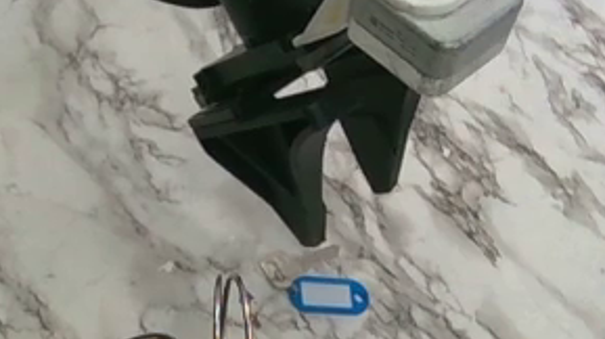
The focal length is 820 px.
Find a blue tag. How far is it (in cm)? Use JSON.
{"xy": [317, 294], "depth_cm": 47.0}
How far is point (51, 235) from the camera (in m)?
0.447
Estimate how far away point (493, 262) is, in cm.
52.2
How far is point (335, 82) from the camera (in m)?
0.319
